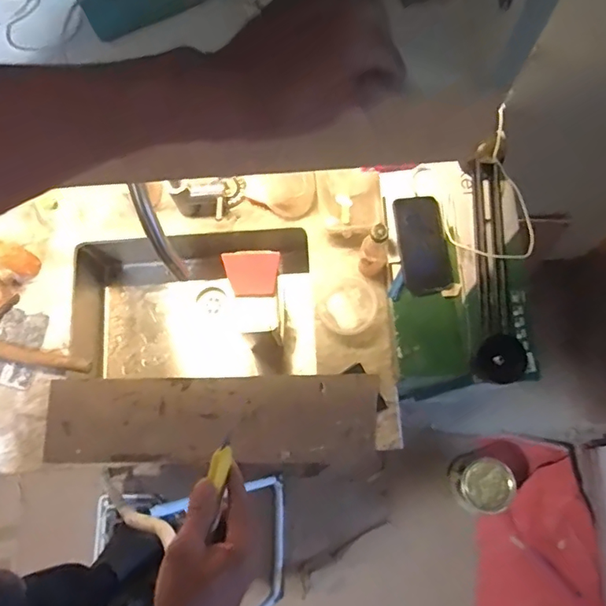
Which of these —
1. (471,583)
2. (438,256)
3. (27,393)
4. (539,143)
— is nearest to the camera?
(438,256)

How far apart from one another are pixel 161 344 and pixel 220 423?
339 millimetres

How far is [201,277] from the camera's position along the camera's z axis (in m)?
1.302

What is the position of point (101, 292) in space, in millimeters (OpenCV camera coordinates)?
(-496, -26, 1287)

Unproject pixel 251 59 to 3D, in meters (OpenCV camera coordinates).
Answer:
(-0.032, -0.149, 0.320)

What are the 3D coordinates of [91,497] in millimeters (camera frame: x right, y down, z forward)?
(-755, 696, 1865)

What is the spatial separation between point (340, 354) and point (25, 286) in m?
0.662

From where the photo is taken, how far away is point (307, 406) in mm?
1015

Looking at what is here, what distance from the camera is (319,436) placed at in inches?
39.51

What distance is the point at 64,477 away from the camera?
1.861 metres

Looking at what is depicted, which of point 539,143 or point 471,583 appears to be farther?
point 471,583

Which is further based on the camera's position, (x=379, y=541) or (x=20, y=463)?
(x=379, y=541)

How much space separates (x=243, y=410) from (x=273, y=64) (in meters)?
0.797

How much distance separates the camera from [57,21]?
1.334ft

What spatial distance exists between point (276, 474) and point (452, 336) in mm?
1058

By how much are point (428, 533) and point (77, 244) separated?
1.399 meters

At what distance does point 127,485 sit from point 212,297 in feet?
2.910

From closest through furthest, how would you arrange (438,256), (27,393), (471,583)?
1. (438,256)
2. (27,393)
3. (471,583)

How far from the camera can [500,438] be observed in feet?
5.717

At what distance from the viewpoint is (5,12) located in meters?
0.401

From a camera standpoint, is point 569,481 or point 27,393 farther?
point 569,481

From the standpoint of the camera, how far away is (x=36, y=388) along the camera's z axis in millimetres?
1020

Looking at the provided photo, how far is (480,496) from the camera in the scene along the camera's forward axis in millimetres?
1661
